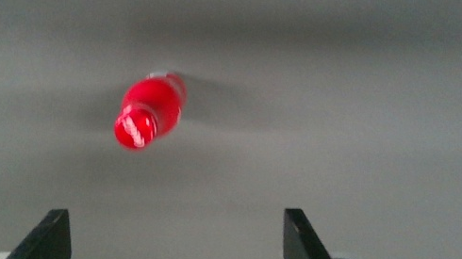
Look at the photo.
Starting from the current fingertip position, how should the arm move in the gripper frame to reach the bottle at 152,105, in centimeters? Roughly is fine.
2 cm to the left; 3 cm up; 13 cm forward
